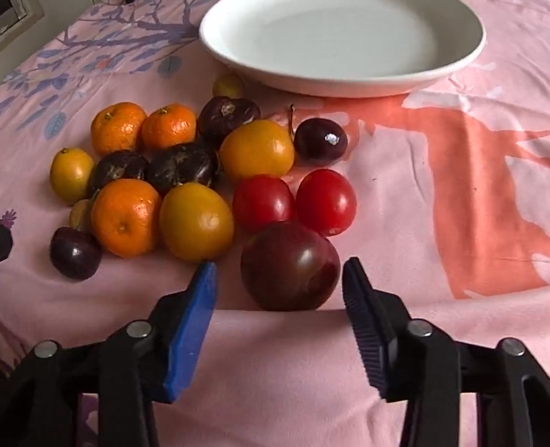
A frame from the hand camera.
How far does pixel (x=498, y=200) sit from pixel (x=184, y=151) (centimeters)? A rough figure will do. 18 cm
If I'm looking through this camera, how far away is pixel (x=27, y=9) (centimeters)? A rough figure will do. 87 cm
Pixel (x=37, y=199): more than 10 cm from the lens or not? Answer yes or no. Yes
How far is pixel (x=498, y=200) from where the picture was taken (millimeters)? 152 mm
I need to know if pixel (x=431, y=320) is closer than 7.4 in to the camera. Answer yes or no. Yes
